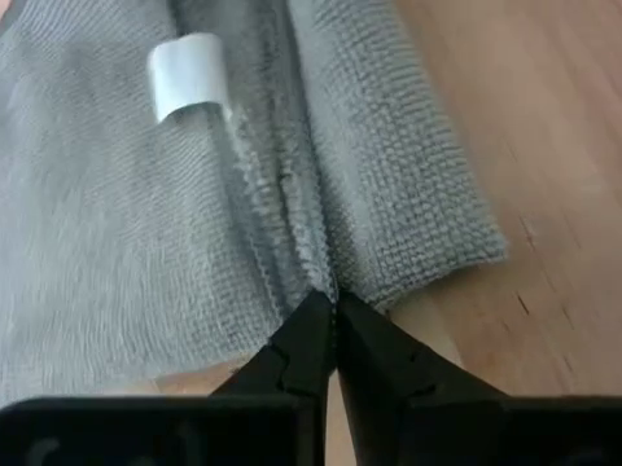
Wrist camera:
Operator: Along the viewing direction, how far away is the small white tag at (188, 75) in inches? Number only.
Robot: 4.9
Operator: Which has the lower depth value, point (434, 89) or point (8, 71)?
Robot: point (434, 89)
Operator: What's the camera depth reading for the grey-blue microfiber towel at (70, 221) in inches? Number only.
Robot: 5.6
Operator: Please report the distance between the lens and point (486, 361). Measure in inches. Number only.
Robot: 3.9
